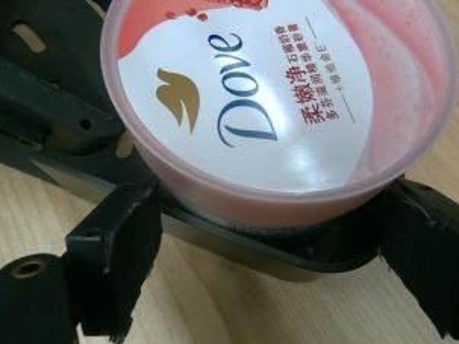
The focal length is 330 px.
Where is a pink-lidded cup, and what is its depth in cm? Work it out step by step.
Pixel: (284, 97)
Edges: (120, 114), (450, 114)
Size in pixels = 450 − 120 = 330 px
Real size ≈ 6.9 cm
Depth = focal length × real size / size in pixels = 330 × 6.9 / 330 = 6.9 cm
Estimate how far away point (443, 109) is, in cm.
6.9
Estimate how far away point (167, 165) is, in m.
0.07
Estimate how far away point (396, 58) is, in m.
0.07
